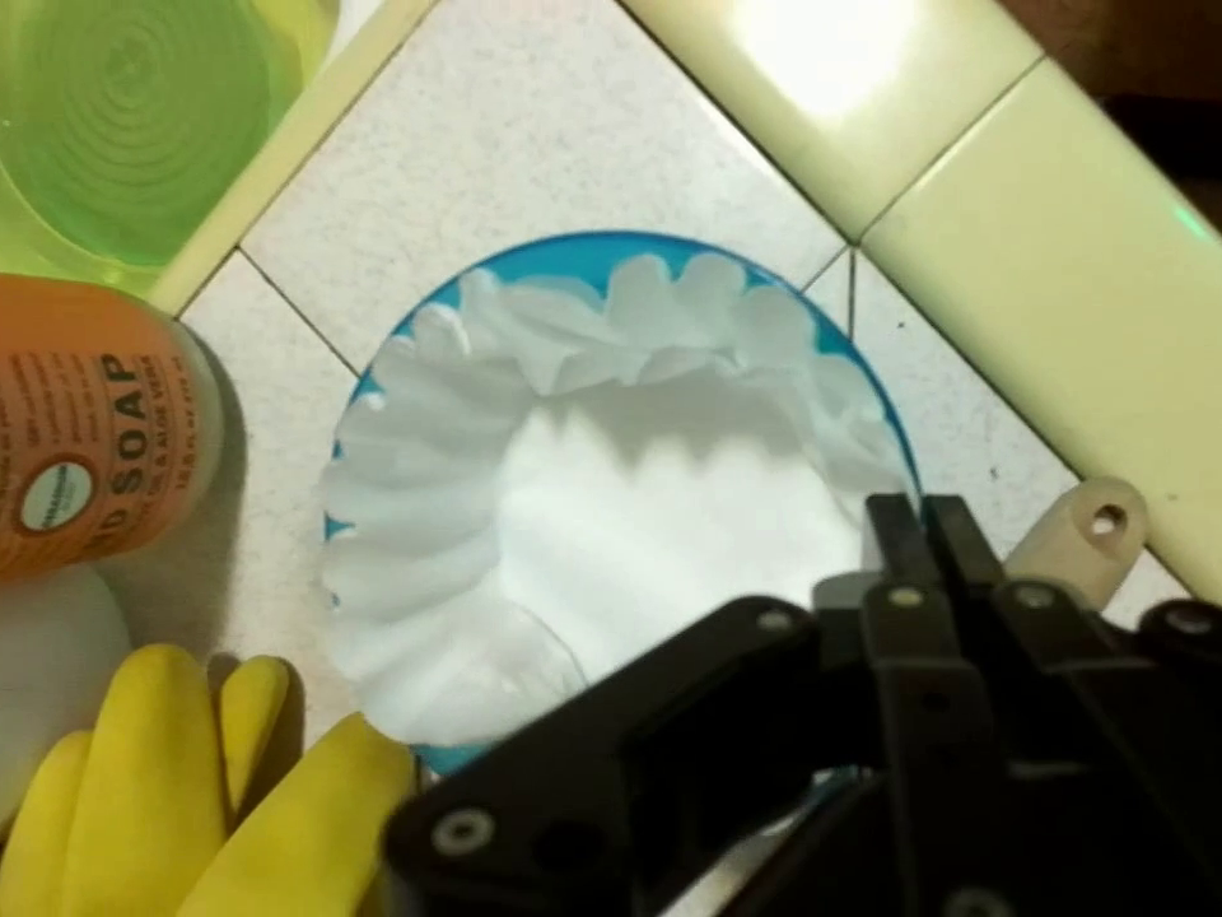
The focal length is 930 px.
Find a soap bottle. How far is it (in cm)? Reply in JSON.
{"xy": [70, 396], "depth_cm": 18.8}
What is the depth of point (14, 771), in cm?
21.0
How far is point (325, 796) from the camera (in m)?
0.21
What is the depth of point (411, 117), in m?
0.22
